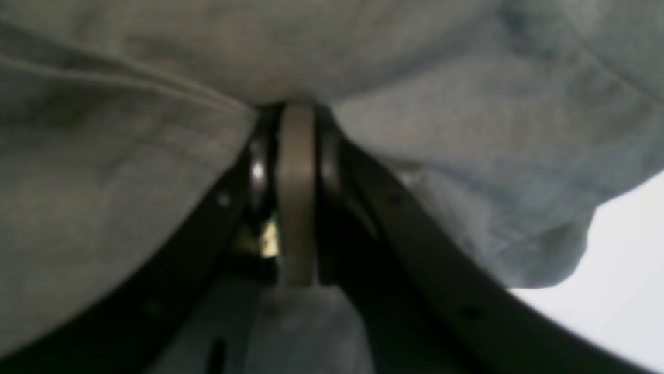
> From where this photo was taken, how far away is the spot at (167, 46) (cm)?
9.7 centimeters.
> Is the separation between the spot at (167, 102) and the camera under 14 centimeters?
Yes.
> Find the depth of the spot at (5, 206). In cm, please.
10.1 centimeters.
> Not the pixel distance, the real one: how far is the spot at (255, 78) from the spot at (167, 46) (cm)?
2.2 centimeters.
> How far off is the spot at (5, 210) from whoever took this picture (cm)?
10.1 centimeters.
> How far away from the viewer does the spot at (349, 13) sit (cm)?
10.0 centimeters.
